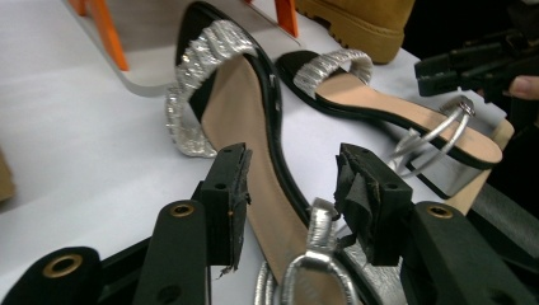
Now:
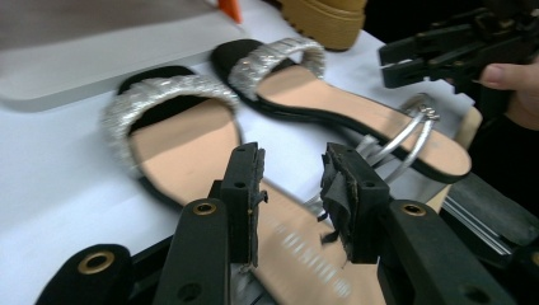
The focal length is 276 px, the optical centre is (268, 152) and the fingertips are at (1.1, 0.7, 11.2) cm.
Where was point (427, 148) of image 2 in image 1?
[463, 139]
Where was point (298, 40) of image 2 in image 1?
[351, 51]
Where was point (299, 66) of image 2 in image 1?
[349, 74]
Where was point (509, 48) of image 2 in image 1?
[535, 64]
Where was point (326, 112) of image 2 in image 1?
[374, 110]
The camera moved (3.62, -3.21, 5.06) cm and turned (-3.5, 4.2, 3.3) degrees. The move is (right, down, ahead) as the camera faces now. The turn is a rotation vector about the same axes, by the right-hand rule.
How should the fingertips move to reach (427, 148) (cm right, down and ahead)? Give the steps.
Match in image 1: (463, 139)
Lens distortion: small
With the camera's turn undone = (463, 139) rotated by (3.5, -4.2, -3.3) degrees = (434, 113)
Shift in y = 113 - 148 = -35 px
Pixels from centre = 113 - 152 = -39 px
Depth = (focal length * move down - pixels from centre * move ahead) / shift = (276 * (-3.21) - (-39) * 5.06) / (-35) = (-885.96 - (-197.34)) / (-35) = -688.62 / (-35) = 19.7 cm
Right of the camera: about 11.5 cm
Down from the camera: about -0.3 cm
Offset = (right, down, depth) - fingertips = (11.5, -0.3, 19.7) - (1.1, 0.7, 11.2) = (10.4, -1.0, 8.5) cm
Is that point where the fingertips would close? no
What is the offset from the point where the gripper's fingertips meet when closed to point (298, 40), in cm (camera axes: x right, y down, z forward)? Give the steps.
Match in image 1: (351, 51)
Lens distortion: small
With the camera's turn undone = (351, 51) rotated by (3.5, -4.2, -3.3) degrees = (325, 29)
Shift in x = 325 - 298 = 27 px
Pixels from centre = 325 - 268 = 57 px
Depth = (focal length * move right - pixels from centre * move ahead) / shift = (276 * 3.62 - 57 * 5.06) / 27 = (999.12 - 288.42) / 27 = 710.7 / 27 = 26.3 cm
Right of the camera = (x - centre x) * depth / focal length = (298 - 268) * 26.3 / 276 = 2.9 cm
Down from the camera = (y - centre y) * depth / focal length = (40 - 152) * 26.3 / 276 = -10.7 cm
Offset = (right, down, depth) - fingertips = (2.9, -10.7, 26.3) - (1.1, 0.7, 11.2) = (1.8, -11.4, 15.1) cm
Is that point where the fingertips would close? no
